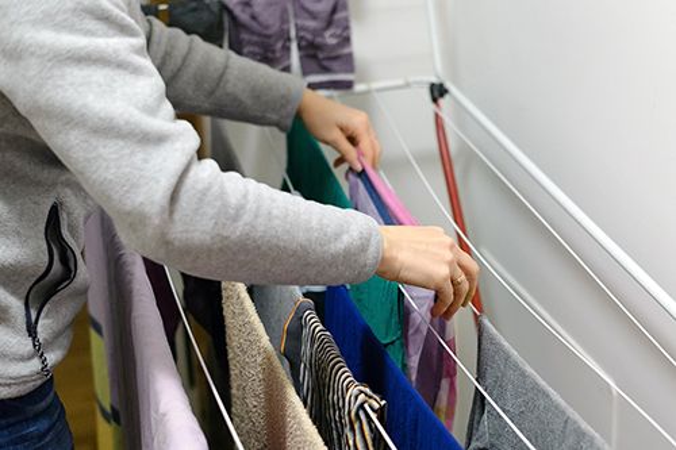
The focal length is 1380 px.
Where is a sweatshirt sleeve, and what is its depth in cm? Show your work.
Pixel: (221, 79)
Edge pixels: (134, 12), (295, 112)
Size in the image = √((295 - 134)² + (112 - 12)²) = 190 px
Physical size ≈ 24.5 cm
Distance from the camera = focal length × physical size / size in the image = 1380 × 24.5 / 190 = 177.9 cm
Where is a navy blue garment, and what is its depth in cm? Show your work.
Pixel: (383, 377)
Edge pixels: (326, 292), (434, 449)
Size in the image = √((434 - 326)² + (449 - 292)²) = 191 px
Physical size ≈ 20.7 cm
Distance from the camera = focal length × physical size / size in the image = 1380 × 20.7 / 191 = 149.6 cm
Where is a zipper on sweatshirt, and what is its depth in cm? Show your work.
Pixel: (49, 281)
Edge pixels: (39, 372), (57, 202)
Size in the image = √((57 - 39)² + (372 - 202)²) = 171 px
Physical size ≈ 17.9 cm
Distance from the camera = focal length × physical size / size in the image = 1380 × 17.9 / 171 = 144.5 cm
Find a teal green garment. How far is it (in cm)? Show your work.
Pixel: (330, 192)
Edge pixels: (292, 127), (403, 368)
Size in the image = √((403 - 292)² + (368 - 127)²) = 265 px
Physical size ≈ 34.6 cm
Distance from the camera = focal length × physical size / size in the image = 1380 × 34.6 / 265 = 180.2 cm
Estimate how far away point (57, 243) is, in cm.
142.9
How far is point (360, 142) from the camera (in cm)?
183.2
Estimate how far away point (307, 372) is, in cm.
149.1
